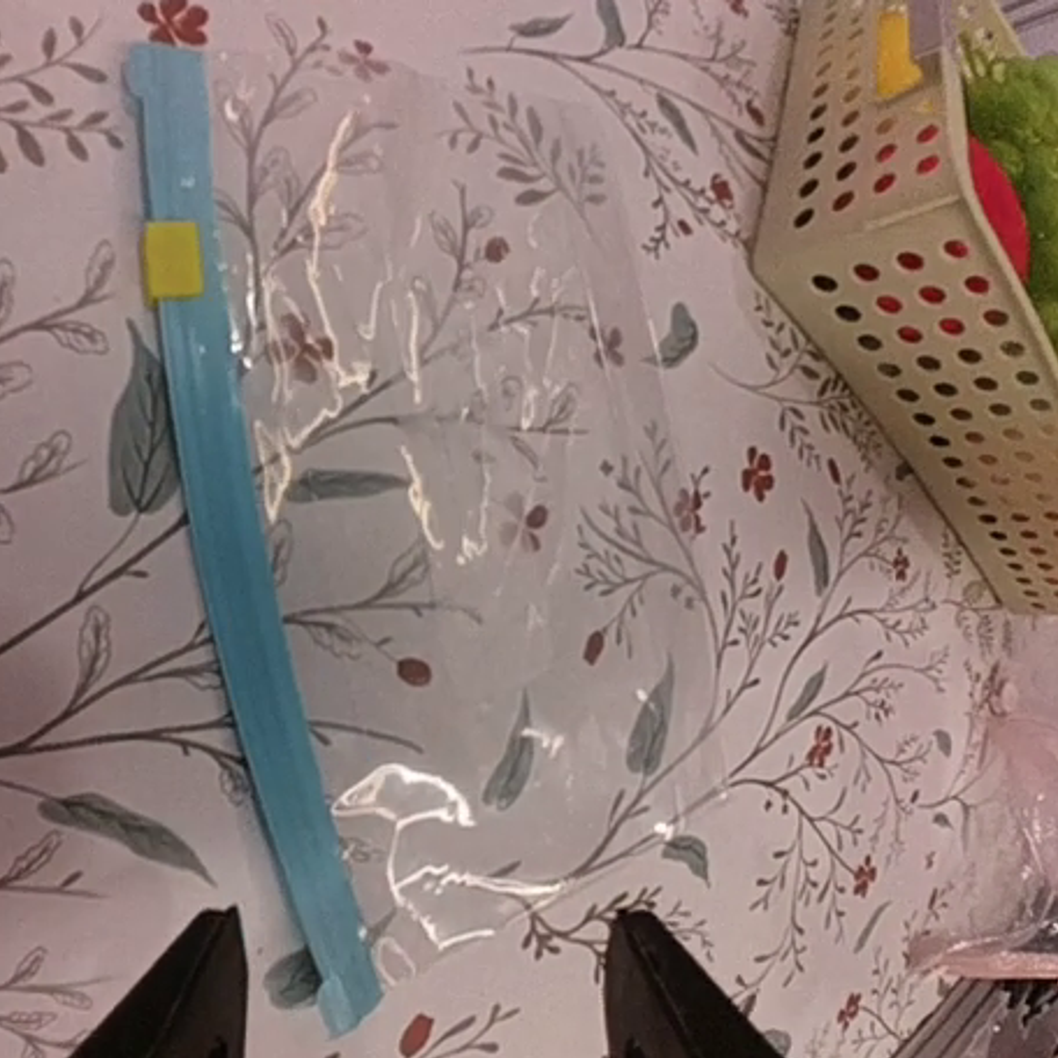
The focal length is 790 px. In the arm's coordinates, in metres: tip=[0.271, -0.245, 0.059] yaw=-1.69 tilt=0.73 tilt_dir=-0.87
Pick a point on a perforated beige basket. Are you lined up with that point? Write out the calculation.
Perforated beige basket: at (878, 249)
Where the gripper would land if it went straight down: (274, 839)
Offset right in the image ≈ 0.155 m
Offset up in the image ≈ 0.142 m
Image right, in the arm's axes = (cos(yaw), sin(yaw)) = (cos(-1.69), sin(-1.69)) = (-0.119, -0.993)
Image up, in the arm's axes = (-sin(yaw), cos(yaw)) = (0.993, -0.119)
Move = offset right * image right + offset up * image up = 0.155 * (-0.119, -0.993) + 0.142 * (0.993, -0.119) = (0.123, -0.171) m
New position = tip + move = (0.271, -0.245) + (0.123, -0.171) = (0.394, -0.416) m
Length of the move = sqrt(0.123^2 + (-0.171)^2) = 0.211 m
Lined up (within 0.02 m)? 0.211 >= 0.02, so no
